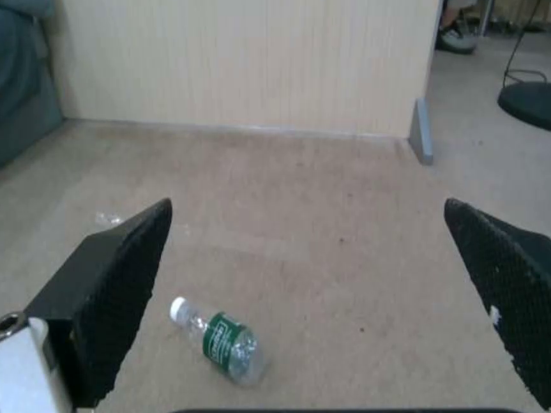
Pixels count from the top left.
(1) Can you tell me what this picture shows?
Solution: Two dark gripper fingers are open above a beige floor where a clear plastic bottle with a green label and white cap lies on its side, with a pale panel behind it.
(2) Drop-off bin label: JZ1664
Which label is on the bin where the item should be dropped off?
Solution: The drop-off bin is labelled JZ1664.
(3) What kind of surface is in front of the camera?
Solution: It is a plain beige floor that looks like carpet.
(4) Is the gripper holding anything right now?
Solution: No, nothing.
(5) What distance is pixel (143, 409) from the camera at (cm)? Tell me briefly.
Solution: About 41.9cm from the camera.
